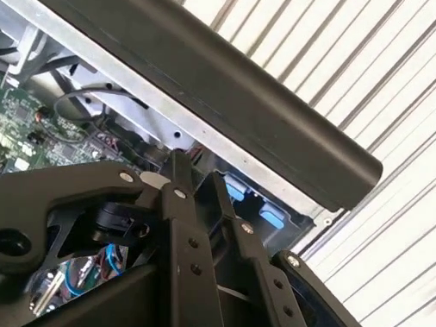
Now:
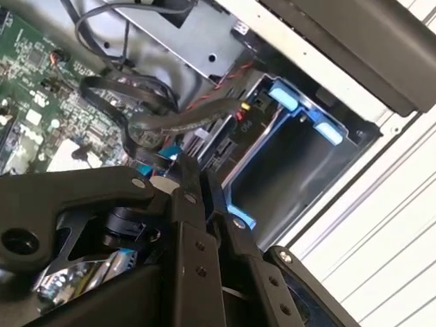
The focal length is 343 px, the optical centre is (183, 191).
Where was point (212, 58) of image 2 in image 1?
[177, 134]
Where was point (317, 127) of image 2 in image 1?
[262, 214]
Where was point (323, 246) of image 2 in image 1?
hidden
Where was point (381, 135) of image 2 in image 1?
[315, 225]
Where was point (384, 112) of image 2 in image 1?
[316, 208]
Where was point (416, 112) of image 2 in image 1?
[342, 209]
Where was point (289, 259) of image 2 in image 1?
on the gripper
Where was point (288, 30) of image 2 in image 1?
[230, 143]
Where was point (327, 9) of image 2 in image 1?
[261, 129]
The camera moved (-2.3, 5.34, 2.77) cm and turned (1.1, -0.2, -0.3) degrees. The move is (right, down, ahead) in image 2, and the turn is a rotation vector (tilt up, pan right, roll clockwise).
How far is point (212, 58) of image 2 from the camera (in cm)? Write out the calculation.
In image 1: (177, 134)
Lens distortion: small
Without the rotation = (177, 134) rotated by (-1.1, 0.2, 0.3) degrees = (178, 141)
Shift in y = 141 − 58 = 83 px
Pixels from centre = 141 − 191 = -50 px
Depth = (focal length × move down − pixels from centre × move ahead) ÷ shift = (343 × 5.34 − (-50) × 2.77) ÷ 83 = (1831.62 − (-138.5)) ÷ 83 = 1970.12 ÷ 83 = 23.7 cm
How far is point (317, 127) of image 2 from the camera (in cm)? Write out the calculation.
In image 1: (262, 214)
Lens distortion: small
Without the rotation = (262, 214) rotated by (-1.1, 0.2, 0.3) degrees = (263, 221)
Shift in y = 221 − 127 = 94 px
Pixels from centre = 221 − 191 = 30 px
Depth = (focal length × move down − pixels from centre × move ahead) ÷ shift = (343 × 5.34 − 30 × 2.77) ÷ 94 = (1831.62 − 83.1) ÷ 94 = 1748.52 ÷ 94 = 18.6 cm
